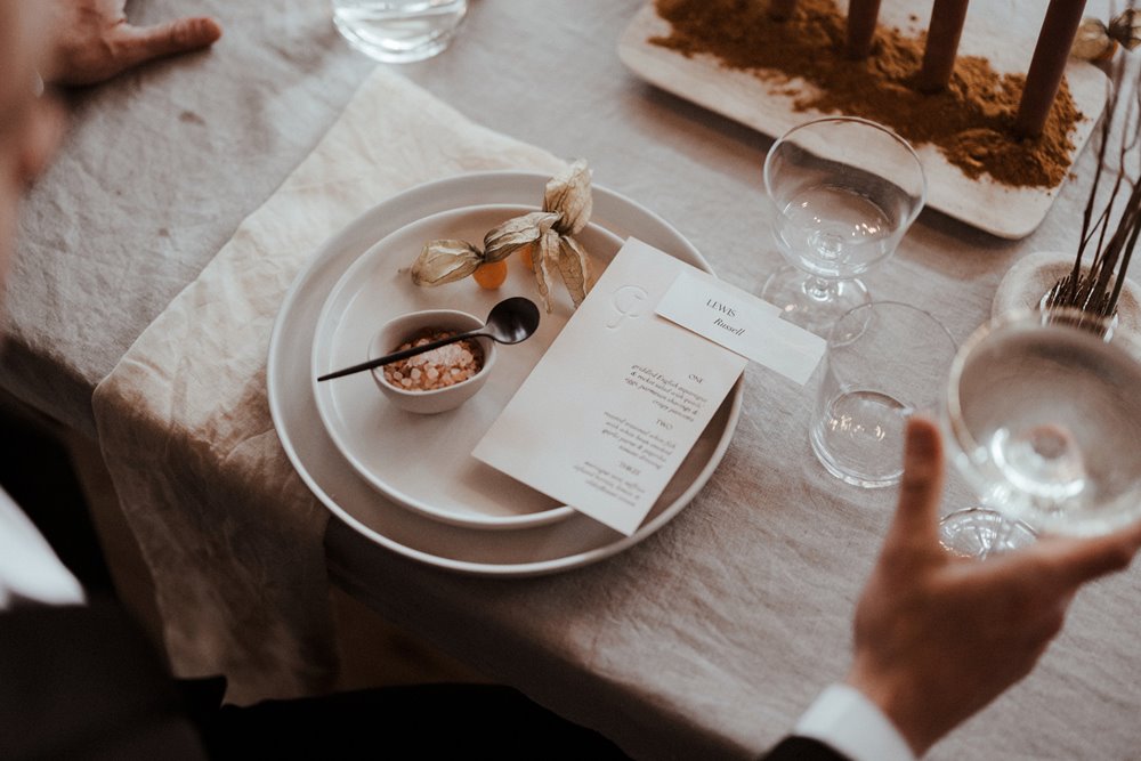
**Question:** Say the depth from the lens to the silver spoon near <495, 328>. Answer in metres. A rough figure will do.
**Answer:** About 0.73 metres.

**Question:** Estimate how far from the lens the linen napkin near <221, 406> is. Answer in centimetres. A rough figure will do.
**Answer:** It's 73 centimetres away.

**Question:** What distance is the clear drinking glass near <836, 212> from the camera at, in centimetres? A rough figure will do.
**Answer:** Roughly 78 centimetres from the viewpoint.

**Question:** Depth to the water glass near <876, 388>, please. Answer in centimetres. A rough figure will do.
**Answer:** Roughly 73 centimetres from the viewpoint.

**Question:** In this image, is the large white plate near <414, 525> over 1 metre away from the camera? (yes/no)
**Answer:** no

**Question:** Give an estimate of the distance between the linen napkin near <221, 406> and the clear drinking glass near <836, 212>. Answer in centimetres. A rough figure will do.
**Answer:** roughly 36 centimetres

